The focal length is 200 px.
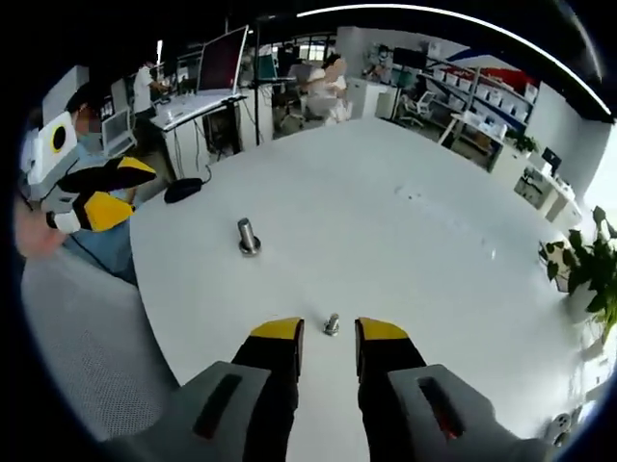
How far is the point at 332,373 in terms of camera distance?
0.21 meters

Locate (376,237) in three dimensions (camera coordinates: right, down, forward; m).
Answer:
(0.102, 0.015, 0.381)

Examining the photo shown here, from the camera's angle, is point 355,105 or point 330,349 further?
point 355,105

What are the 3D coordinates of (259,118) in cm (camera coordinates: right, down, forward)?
(-80.8, -141.6, 223.3)

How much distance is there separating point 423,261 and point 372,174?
0.29m

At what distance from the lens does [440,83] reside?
3.80m

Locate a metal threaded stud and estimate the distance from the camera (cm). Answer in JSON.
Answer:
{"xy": [249, 237], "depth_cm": 30.1}

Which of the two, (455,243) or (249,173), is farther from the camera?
(249,173)

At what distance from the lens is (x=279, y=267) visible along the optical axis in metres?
0.32

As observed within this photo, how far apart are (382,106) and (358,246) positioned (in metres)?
4.22

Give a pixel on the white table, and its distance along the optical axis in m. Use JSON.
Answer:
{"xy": [415, 231], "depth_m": 0.400}

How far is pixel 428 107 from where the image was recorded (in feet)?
13.68

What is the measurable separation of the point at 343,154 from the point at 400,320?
51.9cm

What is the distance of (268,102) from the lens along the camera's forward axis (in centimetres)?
218.2

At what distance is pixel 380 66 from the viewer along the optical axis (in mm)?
3585

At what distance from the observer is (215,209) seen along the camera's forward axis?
1.322ft

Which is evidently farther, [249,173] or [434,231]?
[249,173]

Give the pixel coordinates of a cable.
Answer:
(208, 174)

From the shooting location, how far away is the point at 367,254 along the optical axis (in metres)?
0.35

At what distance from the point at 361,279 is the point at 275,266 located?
141mm
